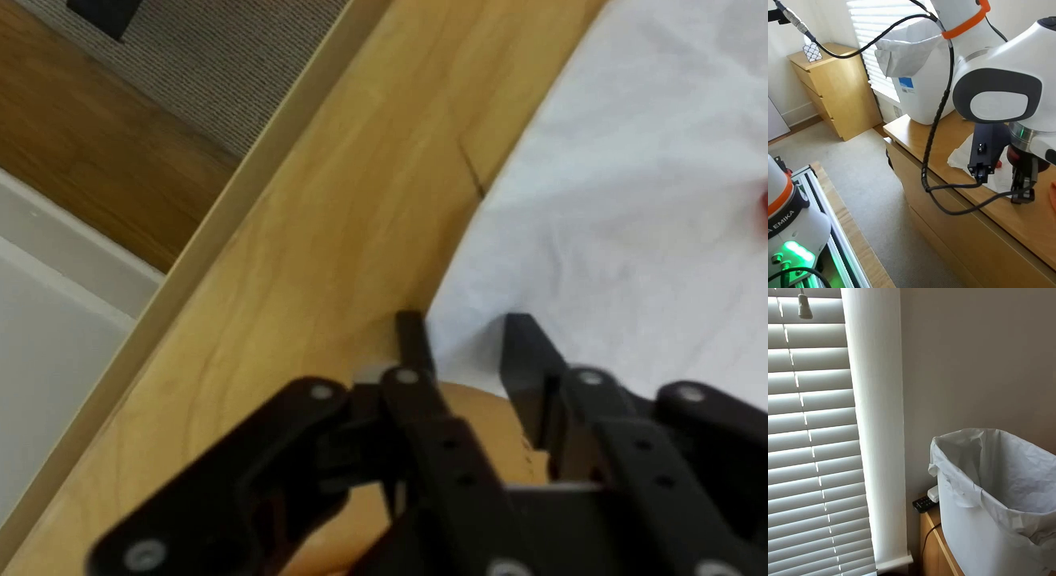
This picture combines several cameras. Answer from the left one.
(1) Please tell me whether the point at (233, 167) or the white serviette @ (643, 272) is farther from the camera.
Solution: The point at (233, 167)
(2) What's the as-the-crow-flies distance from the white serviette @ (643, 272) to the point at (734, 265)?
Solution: ~0.027 metres
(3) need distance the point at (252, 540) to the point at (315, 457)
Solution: ~0.032 metres
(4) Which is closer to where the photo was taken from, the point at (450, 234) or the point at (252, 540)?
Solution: The point at (252, 540)
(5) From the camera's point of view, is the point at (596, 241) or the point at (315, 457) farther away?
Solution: The point at (596, 241)
